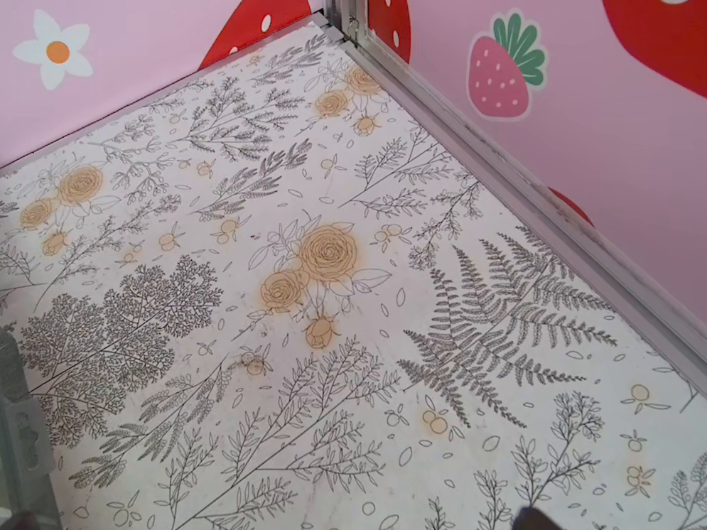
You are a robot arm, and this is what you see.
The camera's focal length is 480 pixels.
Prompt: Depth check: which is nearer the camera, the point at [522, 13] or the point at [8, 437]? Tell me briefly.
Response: The point at [8, 437] is closer.

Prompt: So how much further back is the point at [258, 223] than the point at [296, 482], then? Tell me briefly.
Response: 0.089 meters more distance.

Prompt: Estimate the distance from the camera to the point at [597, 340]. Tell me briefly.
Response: Approximately 0.297 meters.

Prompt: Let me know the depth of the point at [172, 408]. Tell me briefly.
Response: Looks like 0.277 meters.

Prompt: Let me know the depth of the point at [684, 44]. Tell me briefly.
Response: It's 0.270 meters away.

